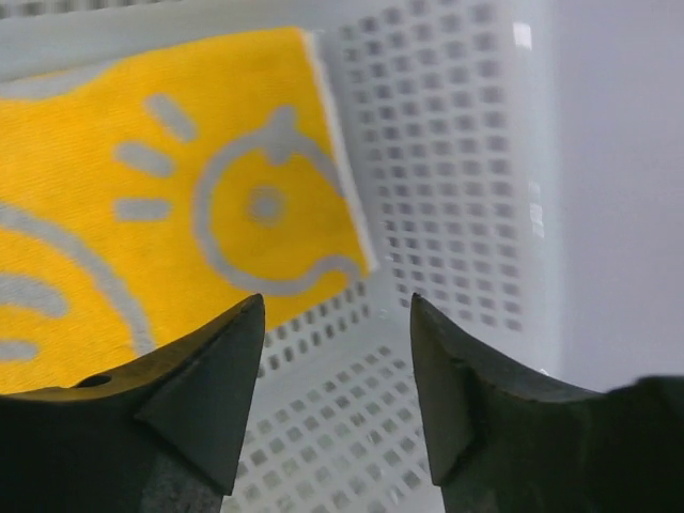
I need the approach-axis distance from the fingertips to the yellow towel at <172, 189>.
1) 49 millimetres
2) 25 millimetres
1)

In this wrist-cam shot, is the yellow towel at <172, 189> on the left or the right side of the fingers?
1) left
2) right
1)

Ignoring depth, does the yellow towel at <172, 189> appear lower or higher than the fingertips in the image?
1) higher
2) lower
1)

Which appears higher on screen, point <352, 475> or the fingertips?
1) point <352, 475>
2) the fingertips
2)

